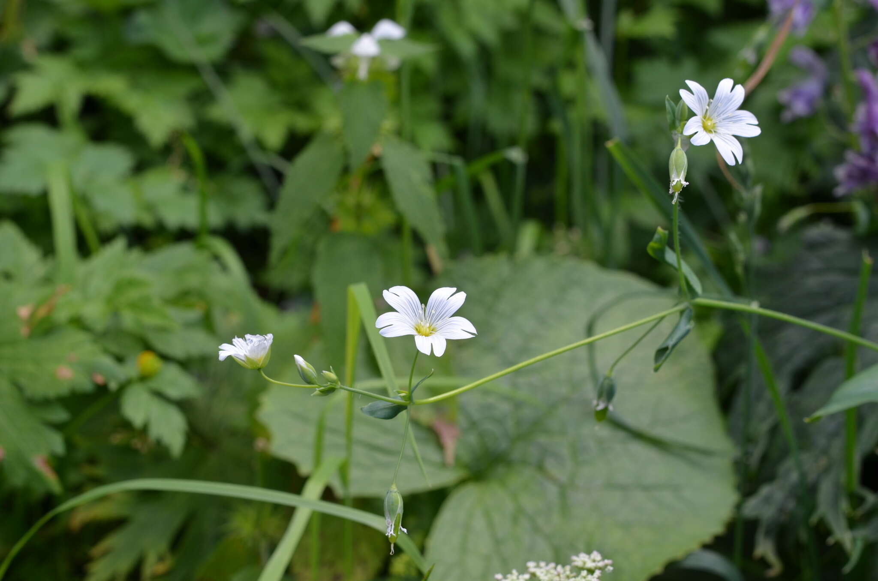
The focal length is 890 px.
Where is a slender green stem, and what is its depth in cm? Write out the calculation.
Location: (553, 352)
Edge pixels: (419, 405), (687, 306)
Size in pixels = √((687 − 419)² + (405 − 306)²) = 286 px
True size ≈ 6.3 cm
Depth = focal length × true size ÷ size in pixels = 890 × 6.3 ÷ 286 = 19.6 cm
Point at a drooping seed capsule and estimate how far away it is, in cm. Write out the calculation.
Location: (393, 515)
Edge pixels: (392, 553), (393, 483)
Size in pixels = √((393 − 392)² + (553 − 483)²) = 70 px
True size ≈ 1.5 cm
Depth = focal length × true size ÷ size in pixels = 890 × 1.5 ÷ 70 = 19.1 cm
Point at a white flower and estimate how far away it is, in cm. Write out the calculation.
Location: (425, 318)
Edge pixels: (378, 317), (475, 327)
Size in pixels = √((475 − 378)² + (327 − 317)²) = 98 px
True size ≈ 2.1 cm
Depth = focal length × true size ÷ size in pixels = 890 × 2.1 ÷ 98 = 19.1 cm
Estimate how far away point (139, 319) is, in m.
0.292
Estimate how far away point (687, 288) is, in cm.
21.1
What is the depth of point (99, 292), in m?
0.295
